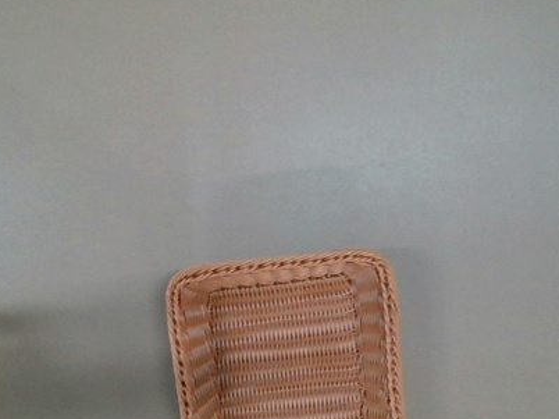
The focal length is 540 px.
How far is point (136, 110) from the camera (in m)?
0.60
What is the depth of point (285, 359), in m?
0.63
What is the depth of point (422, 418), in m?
0.64
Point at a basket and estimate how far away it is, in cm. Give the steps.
Position in the image: (287, 341)
Edge pixels: (182, 416), (400, 395)
Size in the image = √((400 − 182)² + (416 − 395)²) = 219 px
Physical size ≈ 23.8 cm
Depth = focal length × physical size ÷ size in the image = 540 × 23.8 ÷ 219 = 58.7 cm
